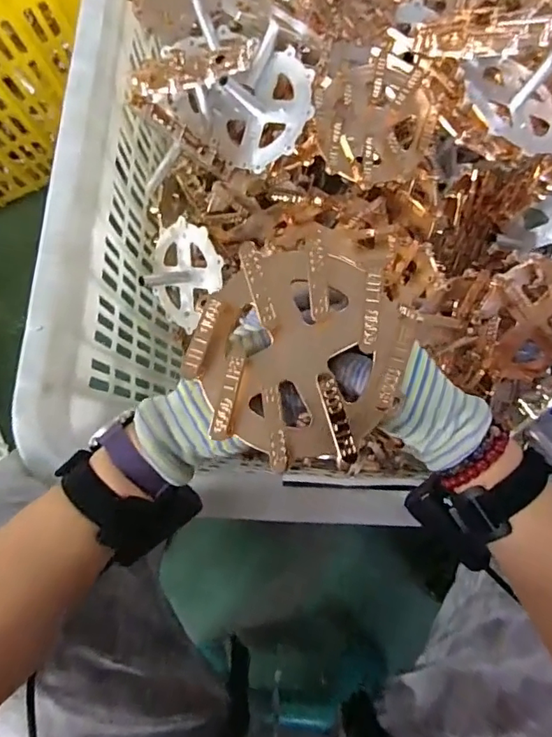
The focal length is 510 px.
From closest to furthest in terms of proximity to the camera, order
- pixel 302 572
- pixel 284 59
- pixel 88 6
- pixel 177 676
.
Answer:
1. pixel 177 676
2. pixel 88 6
3. pixel 284 59
4. pixel 302 572

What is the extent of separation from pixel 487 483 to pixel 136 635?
0.993 ft

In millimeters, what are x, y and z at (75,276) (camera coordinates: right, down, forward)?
(-185, -86, 481)

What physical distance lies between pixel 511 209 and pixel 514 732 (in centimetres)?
50.5

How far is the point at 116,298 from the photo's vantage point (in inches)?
22.75

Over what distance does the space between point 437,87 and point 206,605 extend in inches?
29.39

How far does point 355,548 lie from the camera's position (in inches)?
30.54

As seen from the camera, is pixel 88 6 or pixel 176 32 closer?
pixel 88 6

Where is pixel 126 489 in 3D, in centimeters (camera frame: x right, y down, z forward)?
(-9.5, 7.7, 33.2)

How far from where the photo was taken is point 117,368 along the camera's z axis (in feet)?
1.92

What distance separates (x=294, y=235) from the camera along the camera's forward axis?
625mm

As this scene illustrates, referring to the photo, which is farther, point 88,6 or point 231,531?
point 231,531

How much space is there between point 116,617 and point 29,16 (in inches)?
25.85

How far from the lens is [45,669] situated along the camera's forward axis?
35.5 cm

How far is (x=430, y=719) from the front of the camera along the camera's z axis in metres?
0.43

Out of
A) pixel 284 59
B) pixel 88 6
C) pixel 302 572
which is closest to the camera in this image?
pixel 88 6

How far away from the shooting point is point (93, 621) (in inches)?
15.61

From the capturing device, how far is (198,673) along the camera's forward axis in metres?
0.47

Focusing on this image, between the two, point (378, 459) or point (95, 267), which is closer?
point (95, 267)

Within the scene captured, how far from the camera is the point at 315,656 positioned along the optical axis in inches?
28.95

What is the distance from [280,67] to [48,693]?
23.80 inches

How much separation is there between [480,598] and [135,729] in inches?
11.98

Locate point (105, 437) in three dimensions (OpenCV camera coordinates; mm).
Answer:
(-111, 45, 340)
